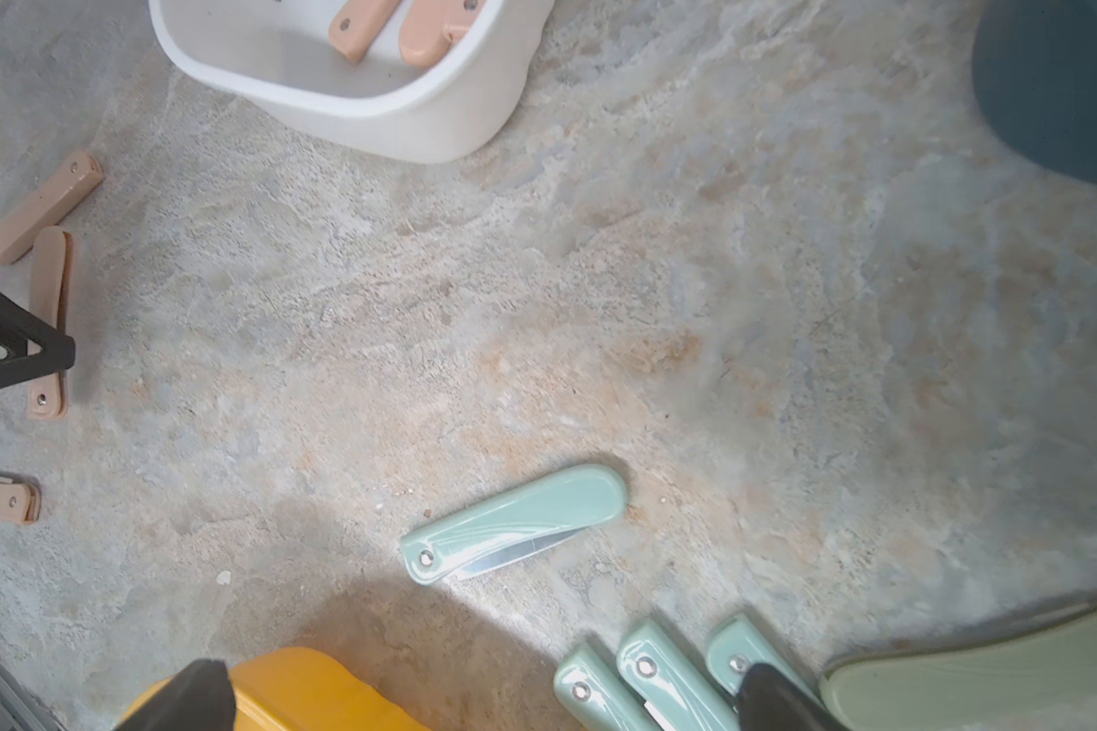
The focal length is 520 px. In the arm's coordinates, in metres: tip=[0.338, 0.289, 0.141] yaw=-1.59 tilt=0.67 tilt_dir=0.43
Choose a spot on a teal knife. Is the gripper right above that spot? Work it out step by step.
Teal knife: pixel (544, 511)
Spot straight below the gripper: (583, 554)
Error right in the picture ≈ -0.013 m
Error up in the picture ≈ 0.017 m
Picture right, in the arm's axes = (cos(yaw), sin(yaw)) = (cos(-1.59), sin(-1.59)) = (-0.019, -1.000)
Picture up, in the arm's axes = (-sin(yaw), cos(yaw)) = (1.000, -0.019)
Move = error right * picture right + error up * picture up = -0.013 * (-0.019, -1.000) + 0.017 * (1.000, -0.019) = (0.017, 0.013) m
Goal = tip + move = (0.338, 0.289) + (0.017, 0.013) = (0.355, 0.302) m
Distance to move = sqrt(0.017^2 + 0.013^2) = 0.021 m
Lined up (within 0.02 m)? 0.021 >= 0.02, so no
